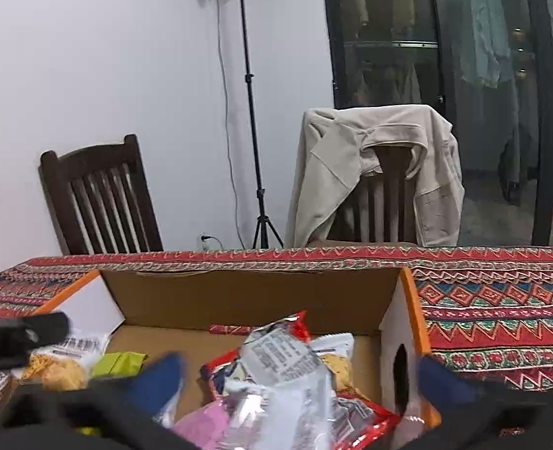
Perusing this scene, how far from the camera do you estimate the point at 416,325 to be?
0.21 metres

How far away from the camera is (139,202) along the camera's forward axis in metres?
1.11

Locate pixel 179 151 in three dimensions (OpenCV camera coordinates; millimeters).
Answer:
(-383, -294, 1392)

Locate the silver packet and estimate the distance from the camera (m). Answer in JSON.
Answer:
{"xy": [285, 386], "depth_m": 0.192}

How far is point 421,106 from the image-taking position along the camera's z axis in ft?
3.47

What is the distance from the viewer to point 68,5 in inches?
30.65

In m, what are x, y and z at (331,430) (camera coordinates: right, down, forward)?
(0.026, 0.098, 0.154)

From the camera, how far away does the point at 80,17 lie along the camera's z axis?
834 mm

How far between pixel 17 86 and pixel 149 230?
62.9cm

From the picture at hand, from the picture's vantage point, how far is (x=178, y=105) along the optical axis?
4.524 feet

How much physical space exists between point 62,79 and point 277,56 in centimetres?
109.4

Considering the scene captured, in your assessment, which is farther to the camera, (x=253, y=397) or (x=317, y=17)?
(x=317, y=17)

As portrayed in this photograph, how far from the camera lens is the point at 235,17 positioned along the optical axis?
1556 millimetres

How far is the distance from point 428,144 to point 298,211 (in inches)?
18.62

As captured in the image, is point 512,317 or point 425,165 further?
point 425,165

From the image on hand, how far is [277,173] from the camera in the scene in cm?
176.9

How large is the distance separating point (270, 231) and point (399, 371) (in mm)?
1614
